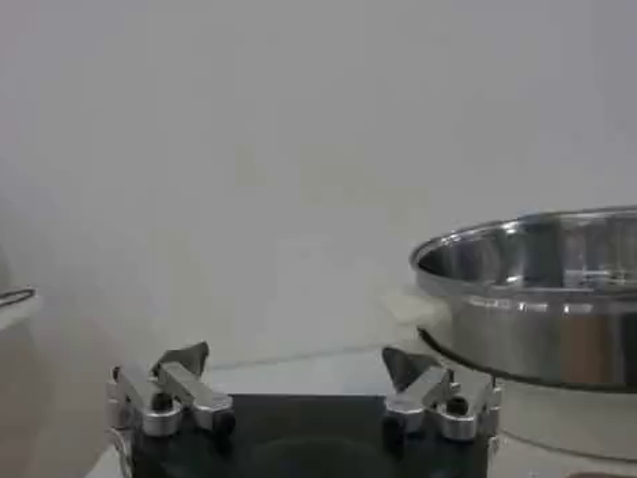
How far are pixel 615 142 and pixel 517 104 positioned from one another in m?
0.15

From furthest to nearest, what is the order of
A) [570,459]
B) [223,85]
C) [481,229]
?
[223,85] > [481,229] > [570,459]

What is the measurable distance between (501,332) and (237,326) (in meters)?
0.56

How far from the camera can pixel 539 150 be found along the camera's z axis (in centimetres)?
73.1

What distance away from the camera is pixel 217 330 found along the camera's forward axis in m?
0.81

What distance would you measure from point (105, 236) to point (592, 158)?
0.82 metres

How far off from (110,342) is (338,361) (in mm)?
438

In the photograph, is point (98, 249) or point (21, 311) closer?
point (21, 311)

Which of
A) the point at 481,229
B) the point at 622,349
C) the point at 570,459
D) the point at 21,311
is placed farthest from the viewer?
the point at 21,311

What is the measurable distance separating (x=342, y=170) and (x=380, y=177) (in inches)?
2.48

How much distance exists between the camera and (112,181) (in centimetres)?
76.6

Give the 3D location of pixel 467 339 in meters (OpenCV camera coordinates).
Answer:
(0.116, 0.079, 0.364)

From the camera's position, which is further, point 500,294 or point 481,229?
point 481,229

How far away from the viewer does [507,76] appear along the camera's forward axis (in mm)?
711

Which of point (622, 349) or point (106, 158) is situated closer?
point (622, 349)

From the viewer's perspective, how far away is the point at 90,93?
0.74 meters

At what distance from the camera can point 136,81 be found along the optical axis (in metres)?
0.73

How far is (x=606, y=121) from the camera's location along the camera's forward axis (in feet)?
2.33

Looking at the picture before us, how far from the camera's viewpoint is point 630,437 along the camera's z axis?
0.31 meters

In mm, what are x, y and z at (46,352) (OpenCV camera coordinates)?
(-540, 225, 839)

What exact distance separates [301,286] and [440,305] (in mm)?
423

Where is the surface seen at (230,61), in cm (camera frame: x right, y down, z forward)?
(-14.4, -28.8, 72.1)

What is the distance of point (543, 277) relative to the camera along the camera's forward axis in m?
0.54
